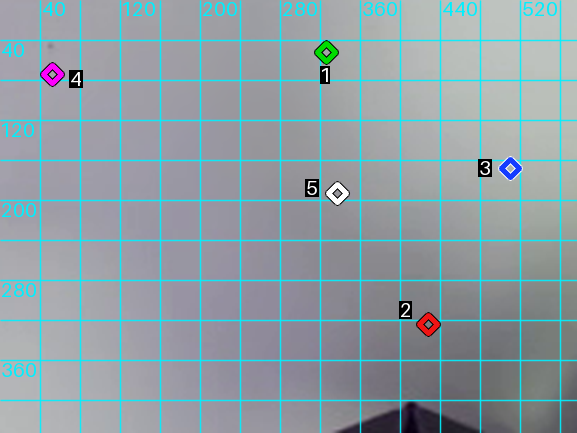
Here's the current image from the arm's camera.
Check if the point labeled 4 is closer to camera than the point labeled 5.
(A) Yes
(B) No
B
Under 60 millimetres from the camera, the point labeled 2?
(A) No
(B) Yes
A
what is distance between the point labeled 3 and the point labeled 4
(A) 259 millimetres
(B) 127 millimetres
B
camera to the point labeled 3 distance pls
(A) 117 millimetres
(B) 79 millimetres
A
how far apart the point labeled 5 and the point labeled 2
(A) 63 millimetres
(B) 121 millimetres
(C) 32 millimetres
C
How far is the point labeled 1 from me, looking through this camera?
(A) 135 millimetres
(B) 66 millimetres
A
